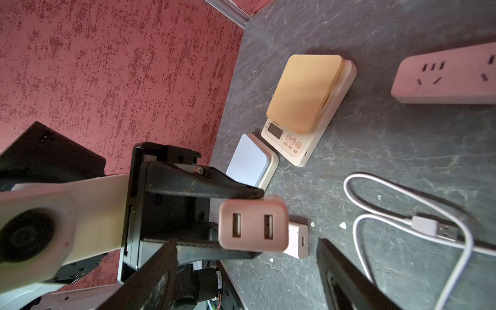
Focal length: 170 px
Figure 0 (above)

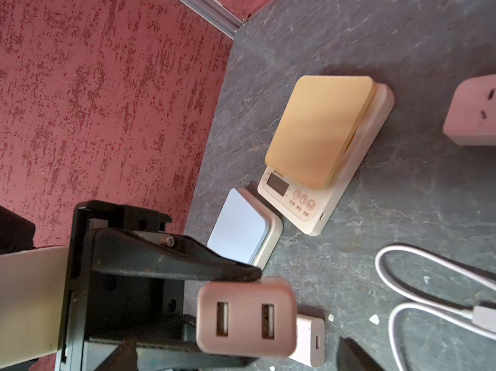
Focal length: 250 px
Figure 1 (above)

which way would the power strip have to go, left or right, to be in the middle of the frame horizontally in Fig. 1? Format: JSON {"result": "left"}
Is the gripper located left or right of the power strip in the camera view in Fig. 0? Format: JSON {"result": "left"}
